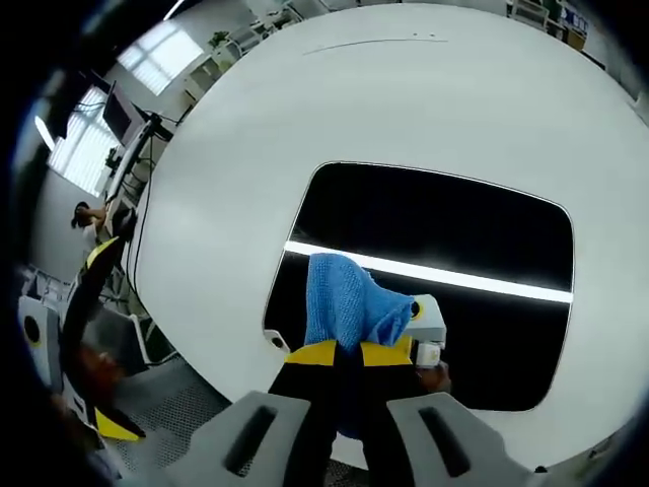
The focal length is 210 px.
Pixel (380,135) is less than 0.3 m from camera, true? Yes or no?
Yes.
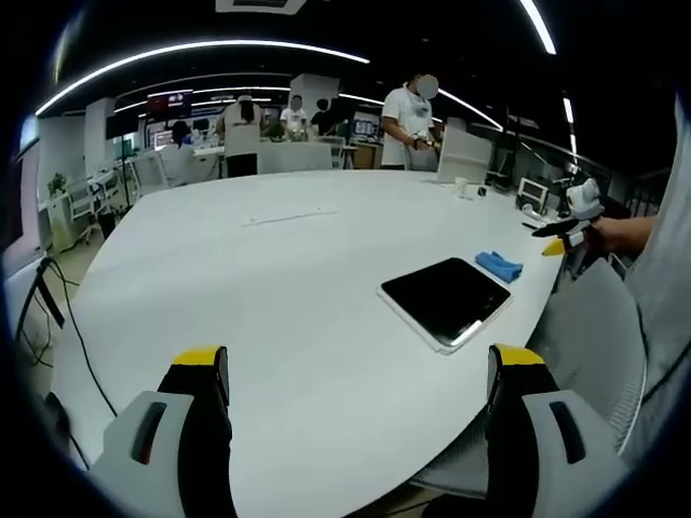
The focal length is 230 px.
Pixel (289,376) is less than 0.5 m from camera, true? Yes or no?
Yes.
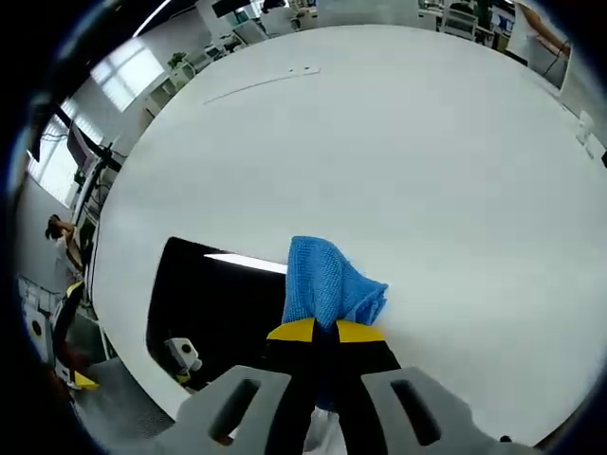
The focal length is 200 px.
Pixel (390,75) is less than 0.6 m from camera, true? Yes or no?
Yes.
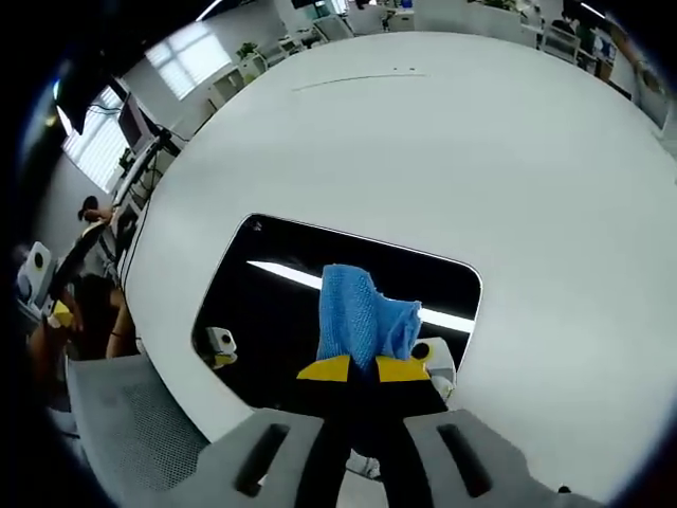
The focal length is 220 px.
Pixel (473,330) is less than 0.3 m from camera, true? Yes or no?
Yes.
